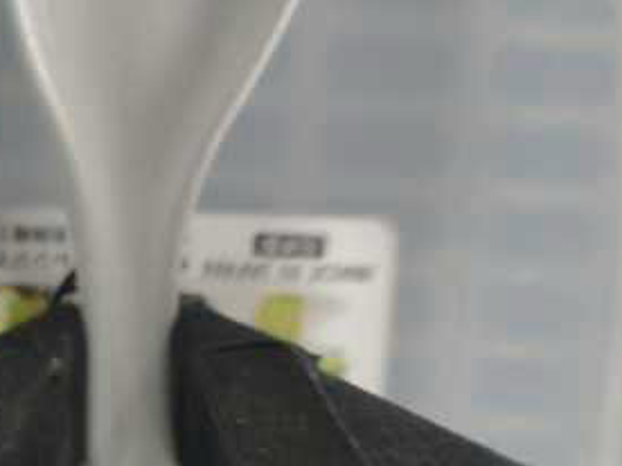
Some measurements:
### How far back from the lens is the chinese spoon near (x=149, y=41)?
6.5 inches

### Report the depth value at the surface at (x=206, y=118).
6.4 inches

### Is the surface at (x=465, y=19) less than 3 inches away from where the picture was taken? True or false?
false

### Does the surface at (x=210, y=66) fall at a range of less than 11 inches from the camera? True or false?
true

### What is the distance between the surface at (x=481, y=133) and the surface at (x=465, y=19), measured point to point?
0.6 inches

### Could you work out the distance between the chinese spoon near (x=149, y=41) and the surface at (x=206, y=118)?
0.4 inches

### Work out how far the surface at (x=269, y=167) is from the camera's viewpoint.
7.1 inches

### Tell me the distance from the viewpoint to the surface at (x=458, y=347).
7.4 inches

